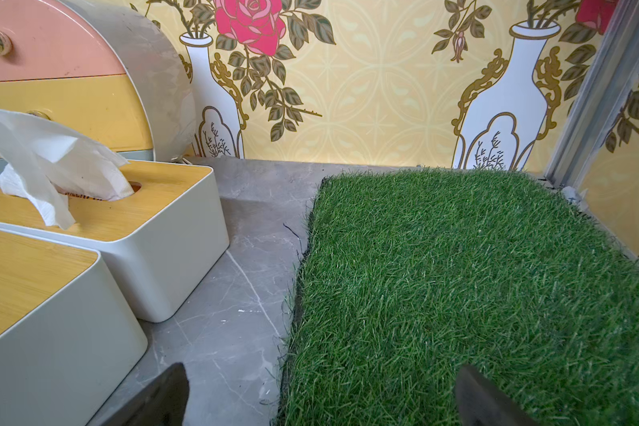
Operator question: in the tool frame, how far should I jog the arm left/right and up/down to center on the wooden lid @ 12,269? It's 20.8 centimeters left and 2.1 centimeters down.
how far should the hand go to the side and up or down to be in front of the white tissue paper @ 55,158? 19.4 centimeters left and 3.8 centimeters up.
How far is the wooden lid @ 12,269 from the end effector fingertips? Looks like 22.6 centimeters.
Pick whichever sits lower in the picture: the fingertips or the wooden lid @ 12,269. The fingertips are lower in the picture.
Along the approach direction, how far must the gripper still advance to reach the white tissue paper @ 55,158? 13.3 centimeters along the approach axis.
